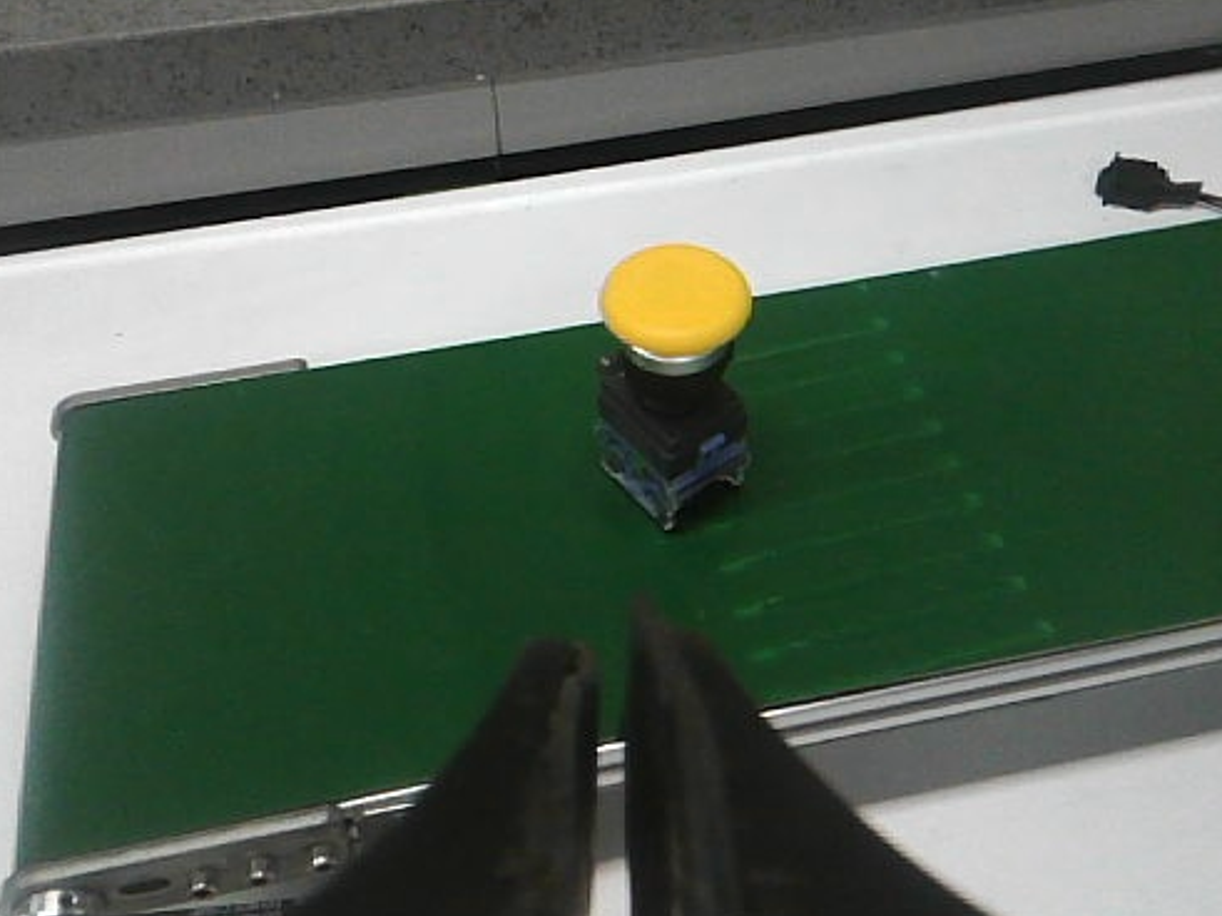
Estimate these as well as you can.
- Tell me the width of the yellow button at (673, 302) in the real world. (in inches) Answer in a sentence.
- The yellow button at (673, 302) is approximately 1.4 inches in width.
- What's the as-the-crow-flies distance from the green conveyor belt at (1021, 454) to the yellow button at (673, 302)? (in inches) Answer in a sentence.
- The straight-line distance between the green conveyor belt at (1021, 454) and the yellow button at (673, 302) is 5.2 inches.
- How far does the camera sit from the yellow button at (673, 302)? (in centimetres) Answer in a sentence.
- The distance between the lens and the yellow button at (673, 302) is 29.9 centimetres.
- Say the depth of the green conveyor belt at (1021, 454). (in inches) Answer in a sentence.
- The green conveyor belt at (1021, 454) has a depth from the camera of 14.4 inches.
